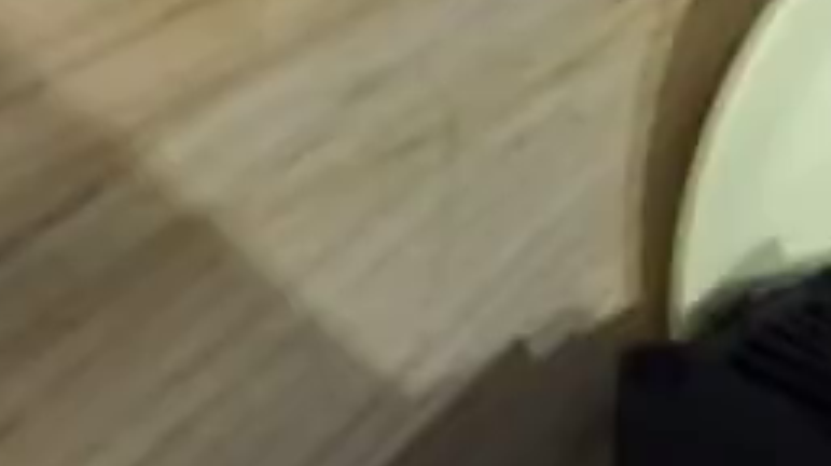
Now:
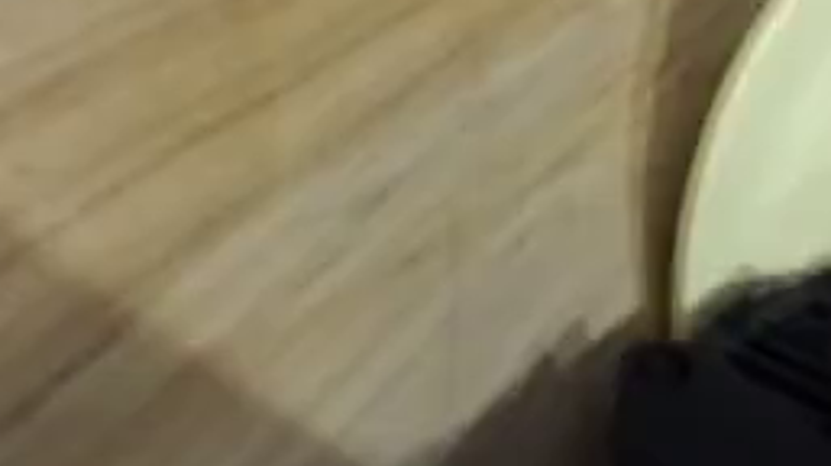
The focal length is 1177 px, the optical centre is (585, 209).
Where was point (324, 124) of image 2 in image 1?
[315, 8]
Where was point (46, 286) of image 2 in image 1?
[27, 139]
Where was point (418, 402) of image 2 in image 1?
[408, 287]
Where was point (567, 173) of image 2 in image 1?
[575, 77]
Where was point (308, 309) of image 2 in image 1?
[294, 185]
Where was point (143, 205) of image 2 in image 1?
[126, 71]
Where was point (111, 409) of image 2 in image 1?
[90, 261]
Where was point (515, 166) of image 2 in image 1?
[519, 66]
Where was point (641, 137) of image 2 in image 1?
[659, 48]
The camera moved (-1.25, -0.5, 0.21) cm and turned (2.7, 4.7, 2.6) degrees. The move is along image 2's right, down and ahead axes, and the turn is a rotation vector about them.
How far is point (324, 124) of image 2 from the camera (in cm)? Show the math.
Same point in image 1: (315, 8)
Lens distortion: small
With the camera's turn undone = (315, 8) rotated by (-2.7, -4.7, -2.6) degrees = (206, 76)
Disparity in x = 206 − 324 = -118 px
Pixels from centre = 206 − 585 = -379 px
Depth = (focal length × move right − pixels from centre × move ahead) / disparity = (1177 × (-1.25) − (-379) × 0.21) / (-118) = (-1471.25 − (-79.59)) / (-118) = -1391.66 / (-118) = 11.8 cm
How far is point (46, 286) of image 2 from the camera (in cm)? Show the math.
Same point in image 1: (27, 139)
Lens distortion: small
With the camera's turn undone = (27, 139) rotated by (-2.7, -4.7, -2.6) degrees = (-97, 221)
Disparity in x = -97 − 46 = -143 px
Pixels from centre = -97 − 585 = -682 px
Depth = (focal length × move right − pixels from centre × move ahead) / disparity = (1177 × (-1.25) − (-682) × 0.21) / (-143) = (-1471.25 − (-143.22)) / (-143) = -1328.03 / (-143) = 9.3 cm
